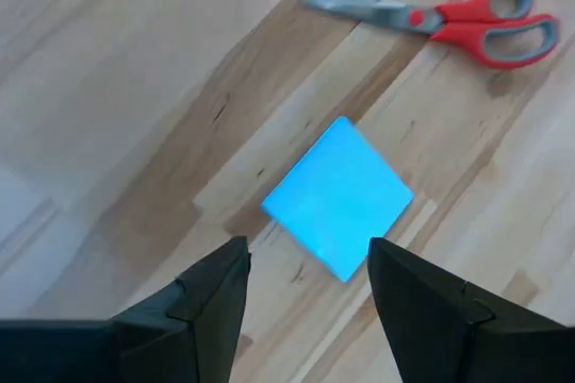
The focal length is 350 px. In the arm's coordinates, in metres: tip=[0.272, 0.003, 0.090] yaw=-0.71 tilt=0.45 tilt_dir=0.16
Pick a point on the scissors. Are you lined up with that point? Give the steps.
Scissors: at (464, 25)
Where the gripper would land: (249, 223)
Gap right in the image ~ 0.153 m
Gap up in the image ~ 0.138 m
Image right, in the arm's axes = (cos(yaw), sin(yaw)) = (cos(-0.71), sin(-0.71)) = (0.758, -0.652)
Image up, in the arm's axes = (-sin(yaw), cos(yaw)) = (0.652, 0.758)
Move = gap right * image right + gap up * image up = 0.153 * (0.758, -0.652) + 0.138 * (0.652, 0.758) = (0.206, 0.005) m
Goal = tip + move = (0.272, 0.003) + (0.206, 0.005) = (0.478, 0.008) m
Distance to move = sqrt(0.206**2 + 0.005**2) = 0.206 m
Lined up (within 0.02 m)? 0.206 >= 0.02, so no
